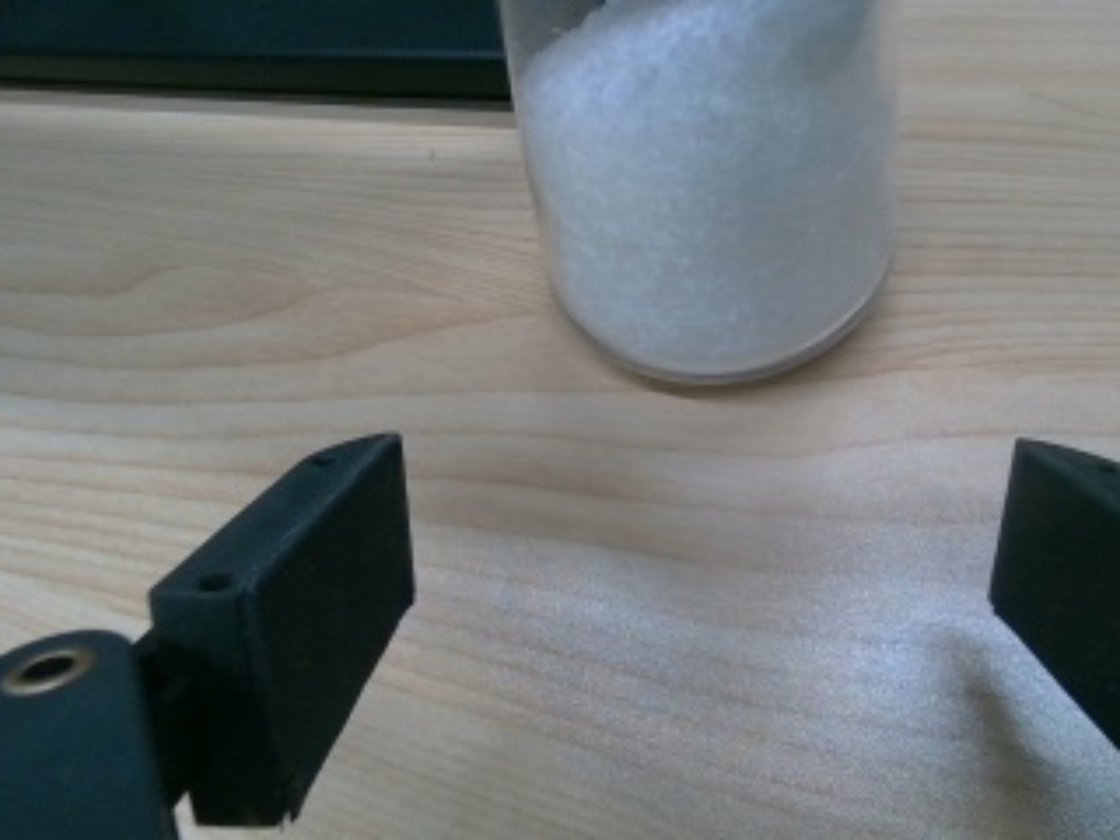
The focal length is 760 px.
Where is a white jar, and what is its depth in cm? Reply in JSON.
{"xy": [701, 173], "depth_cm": 12.7}
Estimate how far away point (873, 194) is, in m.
0.145
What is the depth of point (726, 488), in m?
0.152
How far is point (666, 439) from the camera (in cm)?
16.1
